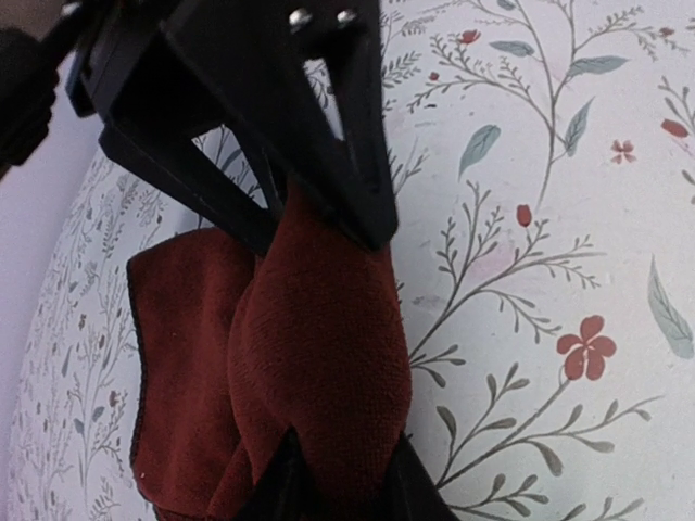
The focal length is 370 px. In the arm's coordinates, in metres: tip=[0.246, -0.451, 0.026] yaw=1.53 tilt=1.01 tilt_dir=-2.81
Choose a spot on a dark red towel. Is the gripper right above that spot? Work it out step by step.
Dark red towel: at (258, 347)
Spot straight below the gripper: (377, 439)
Gap right in the picture ≈ -0.008 m
Gap up in the picture ≈ 0.023 m
Picture right, in the arm's axes = (cos(yaw), sin(yaw)) = (cos(1.53), sin(1.53)) = (0.041, 0.999)
Picture up, in the arm's axes = (-sin(yaw), cos(yaw)) = (-0.999, 0.041)
Move = gap right · picture right + gap up · picture up = -0.008 · (0.041, 0.999) + 0.023 · (-0.999, 0.041) = (-0.023, -0.007) m
Goal = tip + move = (0.246, -0.451) + (-0.023, -0.007) = (0.223, -0.458) m
Distance to move = √((-0.023)² + (-0.007)²) = 0.024 m
Lined up (within 0.02 m)? 0.024 ≥ 0.02, so no
